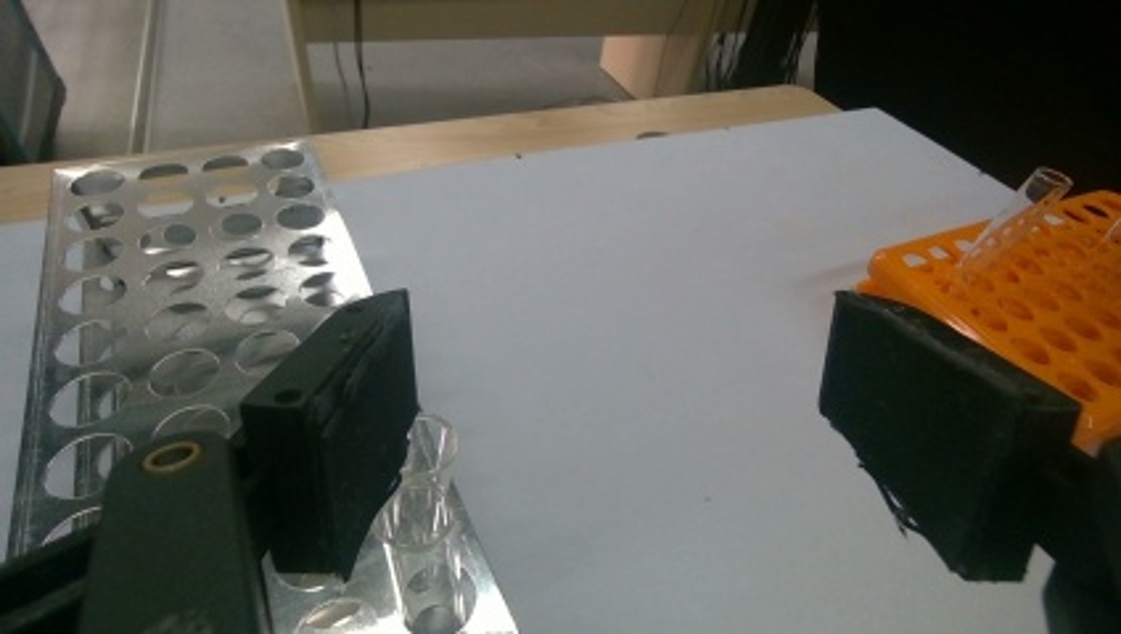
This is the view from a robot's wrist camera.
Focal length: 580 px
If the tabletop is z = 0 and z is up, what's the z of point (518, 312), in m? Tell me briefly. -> Measured up from the tabletop, point (518, 312) is at 0.000 m.
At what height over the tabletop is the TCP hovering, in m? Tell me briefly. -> The fingertips are 0.138 m off the tabletop.
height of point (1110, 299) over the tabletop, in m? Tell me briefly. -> Relative to the tabletop, the height of point (1110, 299) is 0.049 m.
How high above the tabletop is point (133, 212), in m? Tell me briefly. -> Point (133, 212) is 0.074 m above the tabletop.
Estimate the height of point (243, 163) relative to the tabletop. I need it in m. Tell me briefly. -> Relative to the tabletop, the height of point (243, 163) is 0.071 m.
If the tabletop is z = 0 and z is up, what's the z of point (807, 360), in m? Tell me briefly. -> Point (807, 360) is 0.000 m above the tabletop.
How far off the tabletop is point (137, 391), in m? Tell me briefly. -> Point (137, 391) is 0.075 m above the tabletop.
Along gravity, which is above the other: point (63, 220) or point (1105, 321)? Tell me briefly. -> Of point (63, 220) and point (1105, 321), point (63, 220) is higher.
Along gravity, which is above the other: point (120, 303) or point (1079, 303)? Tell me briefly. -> The one that's higher is point (120, 303).
